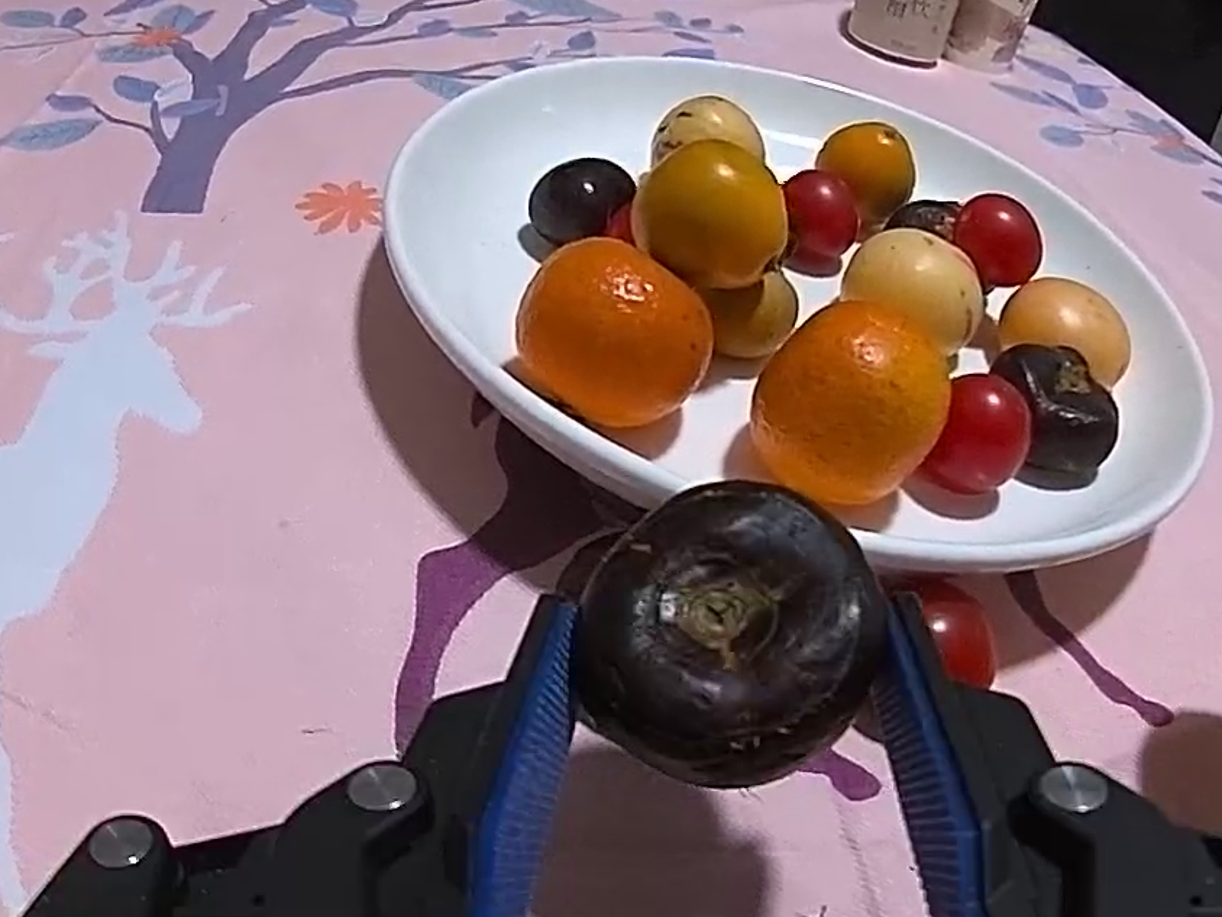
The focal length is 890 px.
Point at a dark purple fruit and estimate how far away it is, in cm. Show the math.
Location: (733, 620)
Edges: (643, 759), (817, 507)
Size in pixels = √((817 - 643)² + (759 - 507)²) = 306 px
Physical size ≈ 4.2 cm
Depth = focal length × physical size / size in pixels = 890 × 4.2 / 306 = 12.2 cm
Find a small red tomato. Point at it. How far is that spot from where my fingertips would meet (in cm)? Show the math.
Where the fingertips would meet: at (721, 634), depth ≈ 13.1 cm
Small red tomato: at (998, 233), depth ≈ 26.5 cm
Ahead = object depth - fingertip depth = 26.5 - 13.1 = 13.4 cm
Right of the fingertips ≈ 8.6 cm
Down from the fingertips ≈ -8.7 cm
Straight-line distance = √(ahead² + right² + down²) = √(13.4² + 8.6² + (-8.7)²) = 18.1 cm
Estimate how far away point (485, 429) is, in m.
0.22
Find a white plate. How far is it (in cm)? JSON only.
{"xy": [459, 181], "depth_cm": 25.8}
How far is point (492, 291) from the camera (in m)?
0.24
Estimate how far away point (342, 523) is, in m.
0.18
